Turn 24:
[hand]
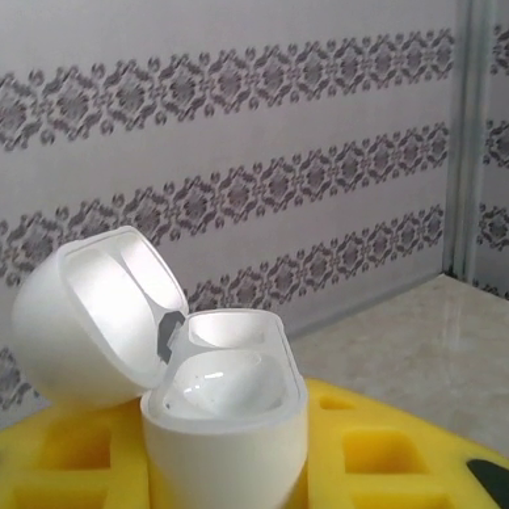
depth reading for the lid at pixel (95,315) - 6.8 cm
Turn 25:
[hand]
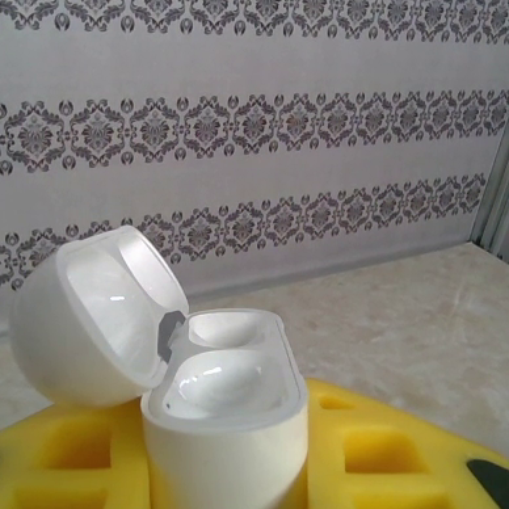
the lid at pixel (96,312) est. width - 2.1 cm
